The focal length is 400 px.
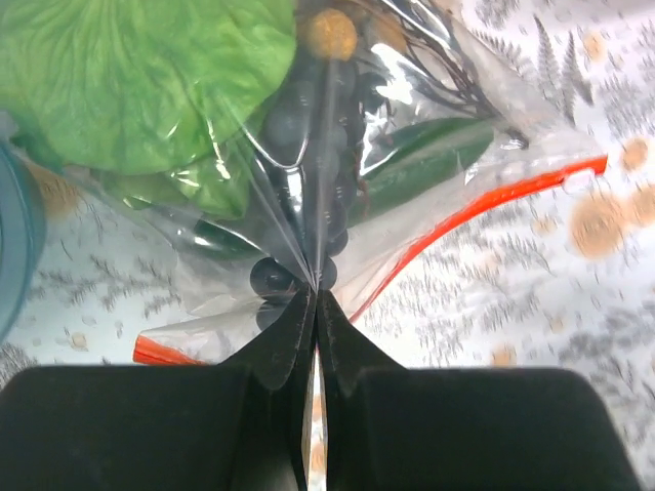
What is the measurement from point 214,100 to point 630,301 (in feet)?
1.068

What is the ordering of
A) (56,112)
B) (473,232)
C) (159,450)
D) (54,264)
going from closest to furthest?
(159,450), (56,112), (54,264), (473,232)

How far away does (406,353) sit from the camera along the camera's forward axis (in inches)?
11.10

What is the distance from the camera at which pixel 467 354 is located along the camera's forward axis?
0.950ft

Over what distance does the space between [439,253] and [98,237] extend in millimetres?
217

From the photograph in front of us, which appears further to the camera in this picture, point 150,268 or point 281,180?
point 150,268

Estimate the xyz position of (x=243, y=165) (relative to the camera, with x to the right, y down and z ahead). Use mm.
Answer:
(-38, -36, 181)

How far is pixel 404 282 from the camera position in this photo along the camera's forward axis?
272 mm

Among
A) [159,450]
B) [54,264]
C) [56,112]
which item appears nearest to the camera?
[159,450]

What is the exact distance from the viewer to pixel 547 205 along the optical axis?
0.924 ft

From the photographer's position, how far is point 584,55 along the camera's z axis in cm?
26.9

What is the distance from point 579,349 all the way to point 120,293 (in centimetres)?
32.8

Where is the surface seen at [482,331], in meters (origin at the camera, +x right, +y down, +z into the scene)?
(0.111, 0.062, 0.289)

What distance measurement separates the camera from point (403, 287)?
0.896 feet

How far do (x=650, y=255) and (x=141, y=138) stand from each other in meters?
0.351

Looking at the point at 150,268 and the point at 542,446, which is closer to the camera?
the point at 542,446

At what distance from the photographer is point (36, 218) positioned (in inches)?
6.44

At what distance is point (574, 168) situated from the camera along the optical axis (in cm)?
28.0

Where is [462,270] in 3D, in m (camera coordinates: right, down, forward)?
(0.093, 0.017, 0.279)

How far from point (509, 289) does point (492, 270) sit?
2.1 cm

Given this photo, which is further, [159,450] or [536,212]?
[536,212]

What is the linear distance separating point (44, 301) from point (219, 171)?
0.152 meters

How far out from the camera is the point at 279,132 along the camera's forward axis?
0.603 ft
